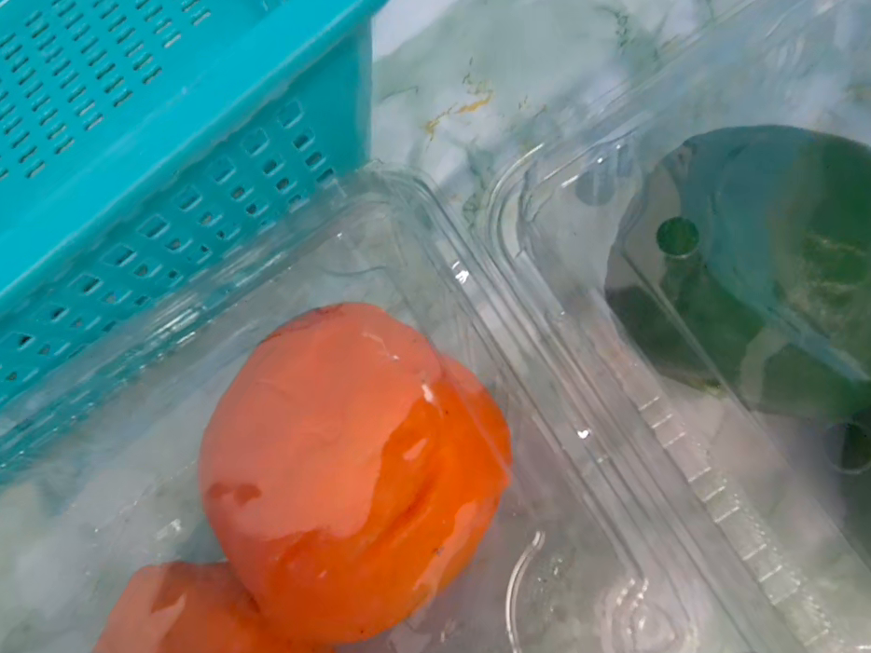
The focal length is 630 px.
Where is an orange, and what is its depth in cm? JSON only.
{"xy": [359, 438], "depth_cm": 14.1}
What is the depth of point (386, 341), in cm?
15.2
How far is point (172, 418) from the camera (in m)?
0.221
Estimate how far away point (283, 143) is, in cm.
17.3
